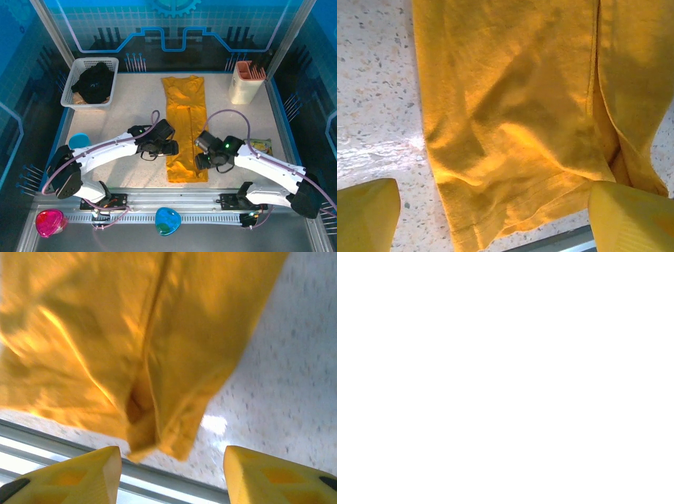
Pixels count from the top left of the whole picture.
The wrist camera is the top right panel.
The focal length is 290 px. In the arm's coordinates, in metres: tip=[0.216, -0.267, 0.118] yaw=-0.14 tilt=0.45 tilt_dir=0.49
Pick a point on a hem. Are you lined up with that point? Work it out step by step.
Hem: pixel (496, 209)
Spot straight below the gripper: (437, 113)
Error right in the image ≈ 0.039 m
Error up in the image ≈ -0.076 m
Image right, in the arm's axes = (cos(yaw), sin(yaw)) = (cos(-0.14), sin(-0.14)) = (0.990, -0.140)
Image up, in the arm's axes = (-sin(yaw), cos(yaw)) = (0.140, 0.990)
Move = error right × image right + error up × image up = 0.039 × (0.990, -0.140) + (-0.076) × (0.140, 0.990) = (0.028, -0.081) m
Goal = tip + move = (0.216, -0.267) + (0.028, -0.081) = (0.244, -0.348) m
Distance to move = √(0.028² + (-0.081)²) = 0.086 m
Lined up (within 0.02 m)? 0.086 ≥ 0.02, so no
